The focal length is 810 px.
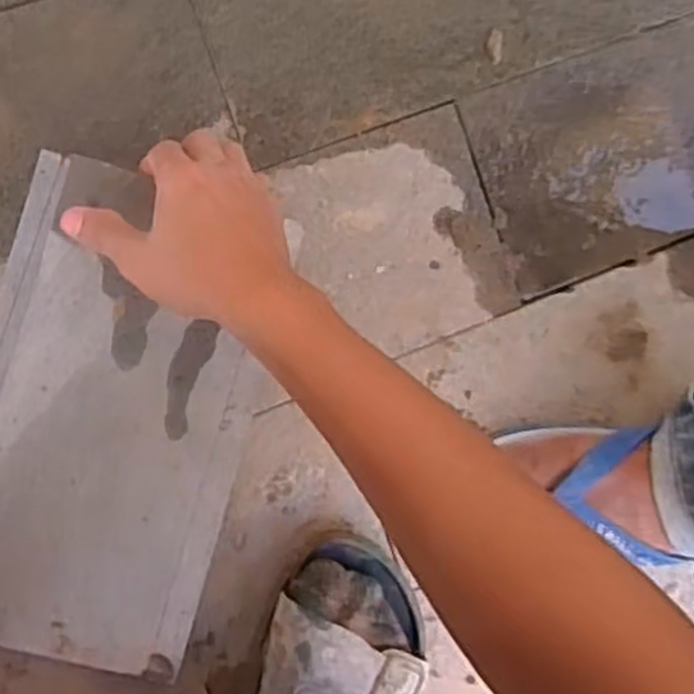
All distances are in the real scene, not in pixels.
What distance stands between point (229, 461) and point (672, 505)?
0.277 m

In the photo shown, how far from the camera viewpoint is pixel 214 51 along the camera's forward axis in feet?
1.661

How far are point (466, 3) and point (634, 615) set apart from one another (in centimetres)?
40.9

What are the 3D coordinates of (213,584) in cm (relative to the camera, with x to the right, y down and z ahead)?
(-9.3, 15.4, 55.3)

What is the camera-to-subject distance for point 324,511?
0.571 m

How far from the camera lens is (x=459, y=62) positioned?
56.5 cm

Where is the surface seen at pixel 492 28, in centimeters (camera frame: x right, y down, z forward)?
(9.8, -22.4, 56.7)

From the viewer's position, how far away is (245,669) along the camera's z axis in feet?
1.821

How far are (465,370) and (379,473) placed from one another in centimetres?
23.5

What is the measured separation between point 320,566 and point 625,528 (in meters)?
0.199

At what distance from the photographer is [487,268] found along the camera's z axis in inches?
23.28

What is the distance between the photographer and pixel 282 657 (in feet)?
1.725

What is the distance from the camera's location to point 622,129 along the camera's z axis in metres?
0.614

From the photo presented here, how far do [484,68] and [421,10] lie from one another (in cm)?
6.0

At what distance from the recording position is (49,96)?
1.559 ft

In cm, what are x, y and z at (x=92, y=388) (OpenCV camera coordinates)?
(-15.7, 2.5, 48.2)

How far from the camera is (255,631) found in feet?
1.859
